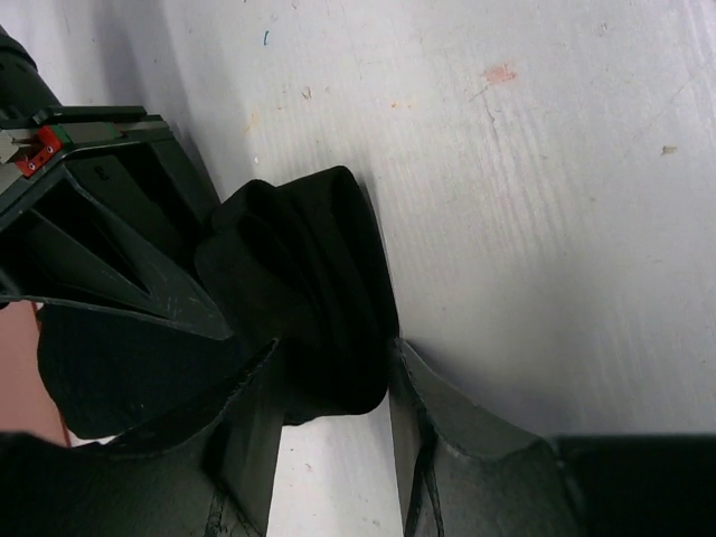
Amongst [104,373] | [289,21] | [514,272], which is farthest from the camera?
[104,373]

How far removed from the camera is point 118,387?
9.50 inches

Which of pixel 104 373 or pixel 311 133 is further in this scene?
pixel 104 373

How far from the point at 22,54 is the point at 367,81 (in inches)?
5.47

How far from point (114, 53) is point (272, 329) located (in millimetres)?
189

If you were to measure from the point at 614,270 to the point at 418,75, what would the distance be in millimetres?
81

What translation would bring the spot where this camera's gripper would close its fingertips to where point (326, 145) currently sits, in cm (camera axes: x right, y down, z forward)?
(-0.6, -7.0, 1.0)

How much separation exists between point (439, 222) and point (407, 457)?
0.072 metres

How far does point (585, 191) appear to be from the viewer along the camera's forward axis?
0.113 meters

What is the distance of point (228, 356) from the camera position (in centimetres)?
19.2

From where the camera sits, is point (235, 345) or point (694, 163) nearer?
point (694, 163)

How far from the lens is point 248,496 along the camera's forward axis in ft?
0.283

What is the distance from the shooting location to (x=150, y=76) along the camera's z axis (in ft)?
0.702

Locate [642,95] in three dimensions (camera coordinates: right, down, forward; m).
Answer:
(0.066, -0.042, 0.103)

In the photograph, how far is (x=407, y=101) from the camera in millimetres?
138

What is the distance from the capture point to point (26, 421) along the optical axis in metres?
0.313

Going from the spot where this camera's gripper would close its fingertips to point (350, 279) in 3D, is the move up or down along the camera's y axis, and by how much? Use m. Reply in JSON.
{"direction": "up", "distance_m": 0.022}

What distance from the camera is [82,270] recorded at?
162 mm

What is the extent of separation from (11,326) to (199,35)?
0.886 feet

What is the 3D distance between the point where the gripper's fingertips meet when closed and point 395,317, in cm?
2.1

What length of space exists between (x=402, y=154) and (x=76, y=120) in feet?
0.371

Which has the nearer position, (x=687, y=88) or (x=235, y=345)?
(x=687, y=88)

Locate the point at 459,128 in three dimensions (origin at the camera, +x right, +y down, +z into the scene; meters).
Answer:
(0.028, -0.043, 0.130)

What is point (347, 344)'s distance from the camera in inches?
5.67

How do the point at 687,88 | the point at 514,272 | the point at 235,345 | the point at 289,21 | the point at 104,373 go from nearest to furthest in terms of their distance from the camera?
the point at 687,88
the point at 514,272
the point at 289,21
the point at 235,345
the point at 104,373

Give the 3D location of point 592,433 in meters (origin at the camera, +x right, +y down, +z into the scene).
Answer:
(0.063, 0.045, 0.119)

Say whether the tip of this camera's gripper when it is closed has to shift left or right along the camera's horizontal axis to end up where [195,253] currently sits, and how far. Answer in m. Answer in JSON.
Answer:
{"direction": "left", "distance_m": 0.057}
